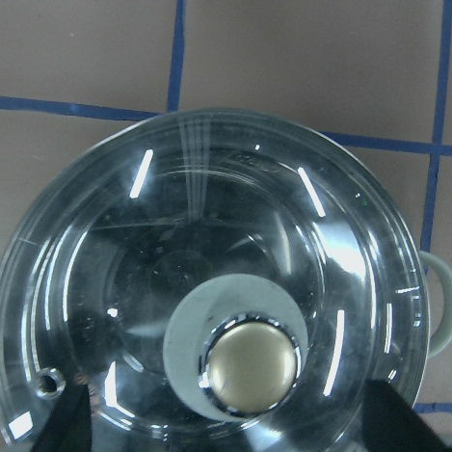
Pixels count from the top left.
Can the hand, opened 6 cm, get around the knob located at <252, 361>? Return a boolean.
True

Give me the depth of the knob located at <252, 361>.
Depth: 18.5 cm.

